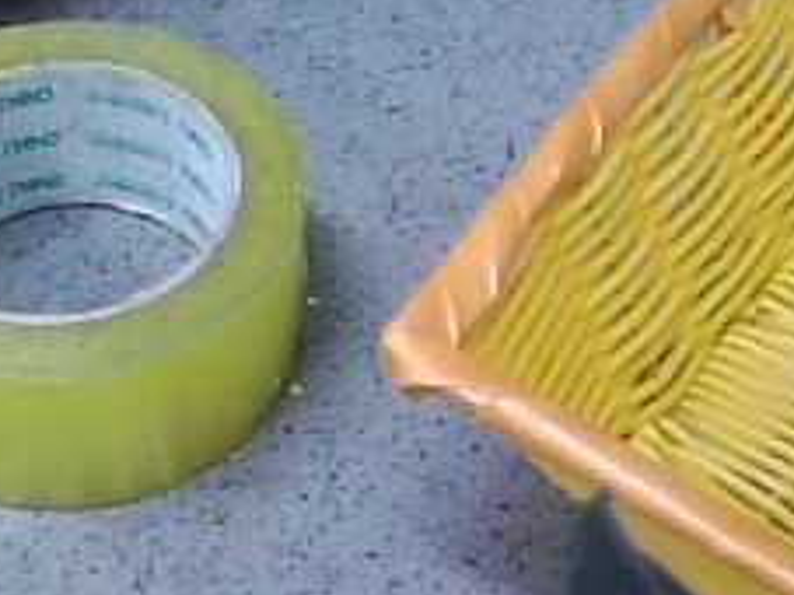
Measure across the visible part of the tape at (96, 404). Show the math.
True size ~ 11.6 cm
Opposite edges: (59, 26), (59, 505)
Apparent size = 505 - 26 = 479 px
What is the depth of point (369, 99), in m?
0.47
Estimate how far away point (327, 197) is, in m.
0.44
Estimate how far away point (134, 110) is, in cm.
41.5
